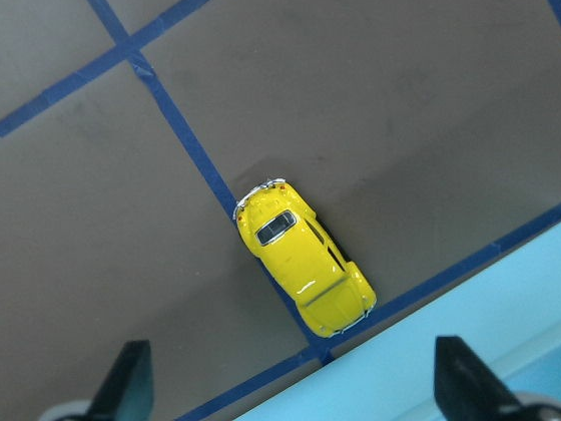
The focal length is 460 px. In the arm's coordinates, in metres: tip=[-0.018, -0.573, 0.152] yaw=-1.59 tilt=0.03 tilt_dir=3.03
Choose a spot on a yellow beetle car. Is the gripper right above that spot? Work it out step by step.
Yellow beetle car: pixel (332, 295)
Going straight down, the gripper lands at: (277, 254)
Error right in the picture ≈ 0.034 m
Error up in the picture ≈ -0.027 m
Picture right, in the arm's axes = (cos(yaw), sin(yaw)) = (cos(-1.59), sin(-1.59)) = (-0.019, -1.000)
Picture up, in the arm's axes = (-sin(yaw), cos(yaw)) = (1.000, -0.019)
Move = error right × picture right + error up × picture up = 0.034 × (-0.019, -1.000) + (-0.027) × (1.000, -0.019) = (-0.028, -0.033) m
New position = tip + move = (-0.018, -0.573) + (-0.028, -0.033) = (-0.046, -0.606) m
Distance to move = √((-0.028)² + (-0.033)²) = 0.043 m
Lined up (within 0.02 m)? 0.043 ≥ 0.02, so no
